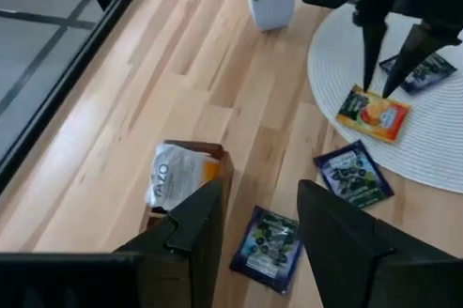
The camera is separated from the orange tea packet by 15.5 inches.
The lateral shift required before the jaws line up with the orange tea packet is 6.5 inches right.
